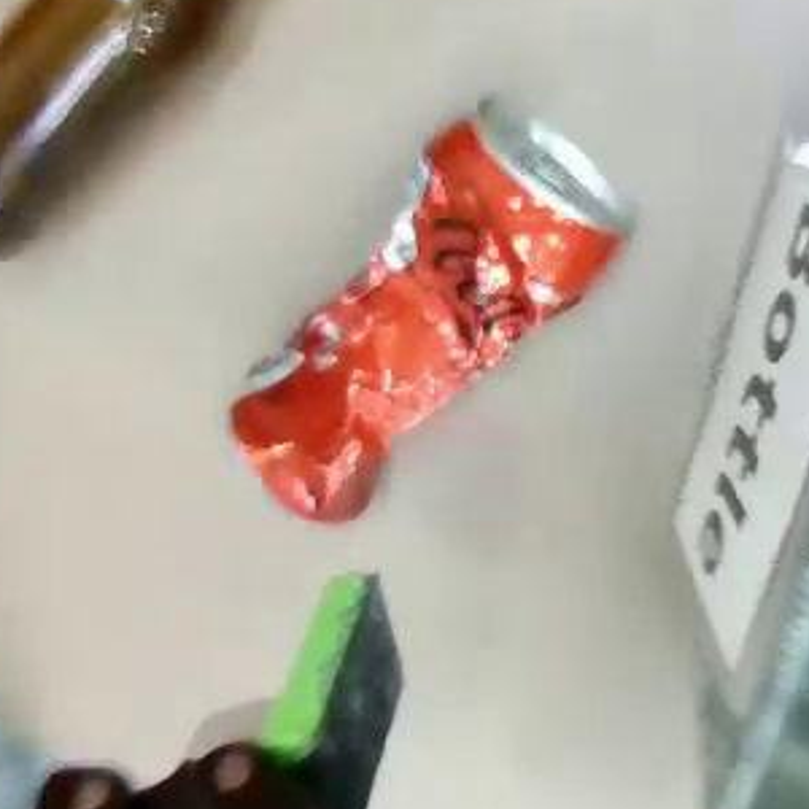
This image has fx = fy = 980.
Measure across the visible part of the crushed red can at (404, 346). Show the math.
Actual size ≈ 12.4 cm
Opposite edges: (282, 499), (567, 143)
Size in pixels = √((567 - 282)² + (499 - 143)²) = 456 px
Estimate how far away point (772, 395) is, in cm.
22.0
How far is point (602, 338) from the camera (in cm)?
27.5
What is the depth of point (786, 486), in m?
0.20
